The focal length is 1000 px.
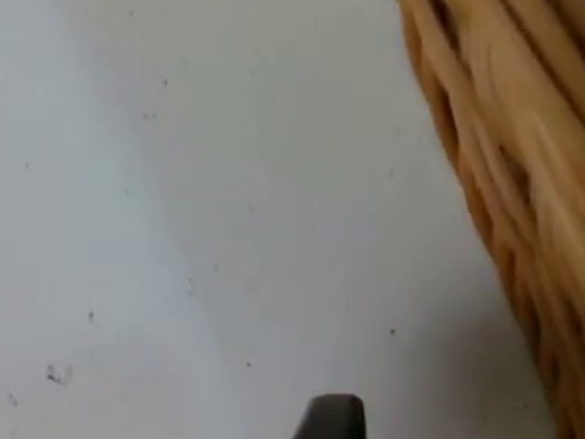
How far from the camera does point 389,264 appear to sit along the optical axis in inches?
6.73

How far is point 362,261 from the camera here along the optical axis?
0.17 metres

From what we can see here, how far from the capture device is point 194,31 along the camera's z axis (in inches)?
6.26

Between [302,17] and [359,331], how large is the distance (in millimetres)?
53

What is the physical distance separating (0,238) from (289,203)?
44 mm

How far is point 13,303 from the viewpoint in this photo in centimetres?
14.6

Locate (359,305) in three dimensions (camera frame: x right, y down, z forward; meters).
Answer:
(0.011, 0.014, 0.168)

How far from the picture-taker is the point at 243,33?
16.2 cm

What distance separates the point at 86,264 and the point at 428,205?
0.194 feet

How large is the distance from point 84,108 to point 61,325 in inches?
1.24

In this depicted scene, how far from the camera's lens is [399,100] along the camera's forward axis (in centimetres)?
17.3

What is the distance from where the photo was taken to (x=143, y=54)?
0.15 m

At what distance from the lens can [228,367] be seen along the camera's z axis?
159mm

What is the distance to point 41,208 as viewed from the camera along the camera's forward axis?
0.487 feet

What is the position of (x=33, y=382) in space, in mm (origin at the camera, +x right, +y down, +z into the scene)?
(-36, 23, 147)

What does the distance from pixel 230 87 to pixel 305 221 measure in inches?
0.98

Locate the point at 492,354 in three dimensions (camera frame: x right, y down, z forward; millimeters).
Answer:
(35, 24, 177)

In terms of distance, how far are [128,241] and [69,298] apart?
0.01 m
